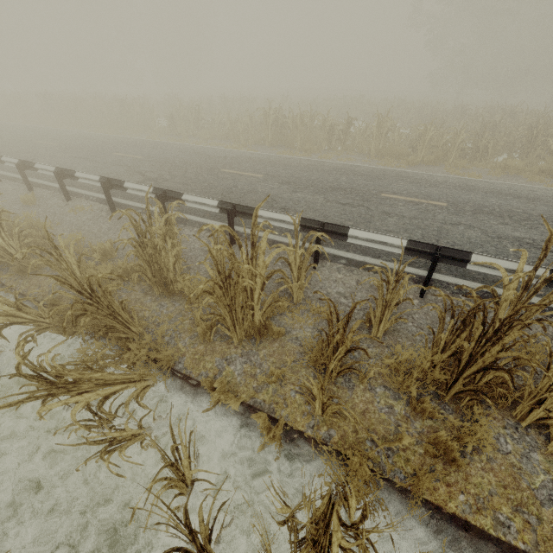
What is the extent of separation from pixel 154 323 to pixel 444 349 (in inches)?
163

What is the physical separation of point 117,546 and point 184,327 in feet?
8.28

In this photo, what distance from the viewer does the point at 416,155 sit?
13.5 meters

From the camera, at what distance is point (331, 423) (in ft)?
10.8

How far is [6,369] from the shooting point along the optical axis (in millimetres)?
4656

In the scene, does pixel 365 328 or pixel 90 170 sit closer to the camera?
pixel 365 328

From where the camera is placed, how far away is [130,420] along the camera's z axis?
391cm

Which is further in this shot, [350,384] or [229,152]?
[229,152]

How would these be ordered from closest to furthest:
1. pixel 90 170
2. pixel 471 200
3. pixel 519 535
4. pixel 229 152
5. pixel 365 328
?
pixel 519 535 < pixel 365 328 < pixel 471 200 < pixel 90 170 < pixel 229 152

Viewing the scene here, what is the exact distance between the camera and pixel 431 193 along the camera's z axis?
851 cm

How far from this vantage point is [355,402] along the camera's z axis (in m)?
3.42

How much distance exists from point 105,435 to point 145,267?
2510mm

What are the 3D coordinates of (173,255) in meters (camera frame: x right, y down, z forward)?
(-1.71, -0.35, 4.59)

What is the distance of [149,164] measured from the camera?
11000 mm

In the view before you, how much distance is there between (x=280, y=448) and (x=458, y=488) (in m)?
1.84

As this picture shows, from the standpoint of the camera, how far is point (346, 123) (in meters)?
13.8

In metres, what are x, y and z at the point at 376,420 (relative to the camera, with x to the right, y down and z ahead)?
(1.17, 1.69, 3.25)

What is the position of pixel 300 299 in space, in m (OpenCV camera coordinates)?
(0.41, 0.40, 4.82)

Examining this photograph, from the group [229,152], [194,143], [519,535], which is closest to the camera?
[519,535]

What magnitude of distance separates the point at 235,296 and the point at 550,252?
6661mm

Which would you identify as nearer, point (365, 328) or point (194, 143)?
point (365, 328)
